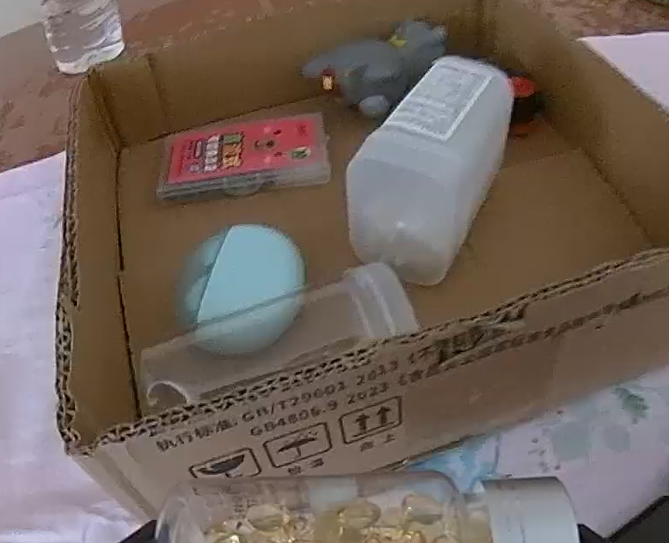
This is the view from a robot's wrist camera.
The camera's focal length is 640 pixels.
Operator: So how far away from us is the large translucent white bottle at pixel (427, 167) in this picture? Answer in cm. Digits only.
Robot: 22.3
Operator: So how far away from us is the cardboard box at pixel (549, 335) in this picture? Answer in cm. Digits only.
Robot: 19.0
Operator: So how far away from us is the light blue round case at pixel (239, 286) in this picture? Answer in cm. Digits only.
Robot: 24.4
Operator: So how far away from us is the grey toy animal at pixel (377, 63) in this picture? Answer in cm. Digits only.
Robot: 32.9
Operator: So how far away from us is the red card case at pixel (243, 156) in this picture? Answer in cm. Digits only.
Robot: 32.5
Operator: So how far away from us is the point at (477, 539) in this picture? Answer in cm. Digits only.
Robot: 11.6
